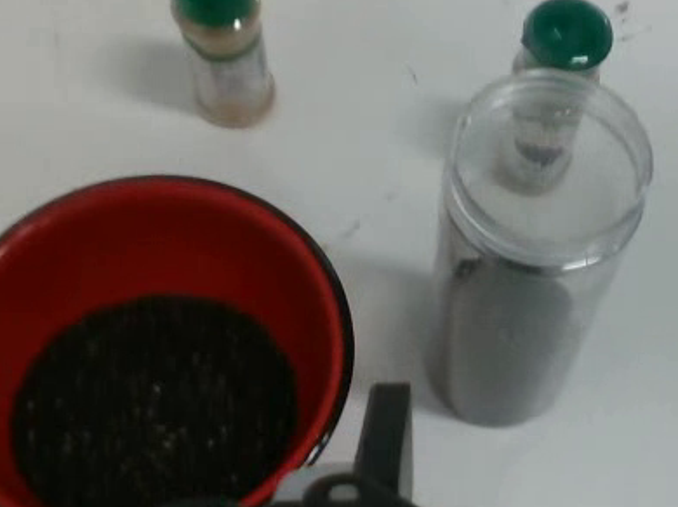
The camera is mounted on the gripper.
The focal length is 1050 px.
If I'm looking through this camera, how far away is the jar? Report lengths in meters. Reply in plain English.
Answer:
The range from the camera to the jar is 0.312 meters.
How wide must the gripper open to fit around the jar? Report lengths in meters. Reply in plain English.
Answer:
The estimated width of the jar is 0.058 meters.
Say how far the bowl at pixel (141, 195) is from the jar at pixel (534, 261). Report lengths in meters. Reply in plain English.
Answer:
The 3D distance between the bowl and the jar comes to 0.197 meters.
